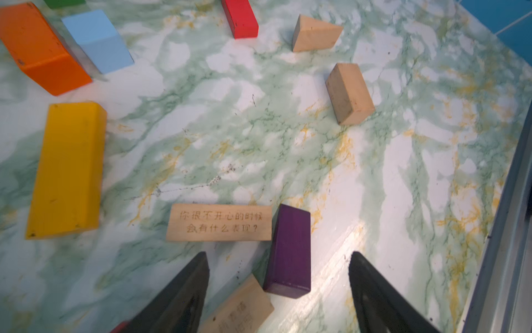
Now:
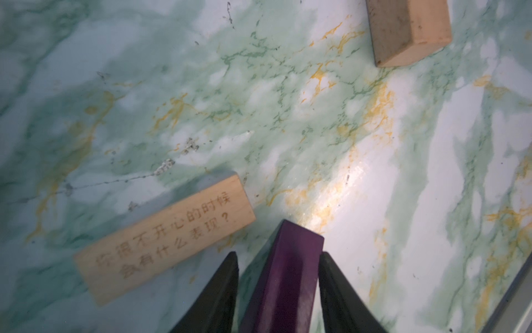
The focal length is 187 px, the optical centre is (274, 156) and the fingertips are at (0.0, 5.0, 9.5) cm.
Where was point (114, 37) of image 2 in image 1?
[193, 111]
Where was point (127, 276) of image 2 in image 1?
[189, 231]
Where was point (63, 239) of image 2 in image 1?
[150, 223]
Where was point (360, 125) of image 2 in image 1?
[333, 158]
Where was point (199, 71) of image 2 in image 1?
[236, 128]
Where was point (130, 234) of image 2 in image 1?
[203, 208]
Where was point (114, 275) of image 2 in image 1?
[184, 227]
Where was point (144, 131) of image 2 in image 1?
[204, 159]
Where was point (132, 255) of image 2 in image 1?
[198, 220]
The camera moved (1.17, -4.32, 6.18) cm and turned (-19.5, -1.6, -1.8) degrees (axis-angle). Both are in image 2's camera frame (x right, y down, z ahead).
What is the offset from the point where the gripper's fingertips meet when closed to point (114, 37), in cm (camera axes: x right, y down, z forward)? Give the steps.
Same point in image 1: (193, 111)
Lens distortion: small
Without the rotation = (193, 111) rotated by (19.5, 1.6, 1.8) degrees = (189, 33)
Shift in x = 189 - 114 = 75 px
Pixels from centre = 189 - 274 = -85 px
Depth = (focal length * move right - pixels from centre * move ahead) / shift = (187 * 1.17 - (-85) * 6.18) / 75 = (218.79 - (-525.3)) / 75 = 744.09 / 75 = 9.9 cm
Right of the camera: about -8.6 cm
Down from the camera: about -5.9 cm
From the fingertips = (right, down, depth) - fingertips = (-8.6, -5.9, 9.9) - (0.0, 5.0, 9.5) = (-8.6, -10.9, 0.4) cm
Between the fingers? no
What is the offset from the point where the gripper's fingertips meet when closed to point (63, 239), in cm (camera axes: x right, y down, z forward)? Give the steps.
Same point in image 1: (150, 223)
Lens distortion: small
Without the rotation = (150, 223) rotated by (19.5, 1.6, 1.8) degrees = (163, 153)
Shift in x = 163 - 63 = 100 px
Pixels from centre = 163 - 274 = -111 px
Depth = (focal length * move right - pixels from centre * move ahead) / shift = (187 * 1.17 - (-111) * 6.18) / 100 = (218.79 - (-685.98)) / 100 = 904.77 / 100 = 9.0 cm
Right of the camera: about -10.2 cm
Down from the camera: about 3.8 cm
From the fingertips = (right, down, depth) - fingertips = (-10.2, 3.8, 9.0) - (0.0, 5.0, 9.5) = (-10.2, -1.2, -0.5) cm
Between the fingers? no
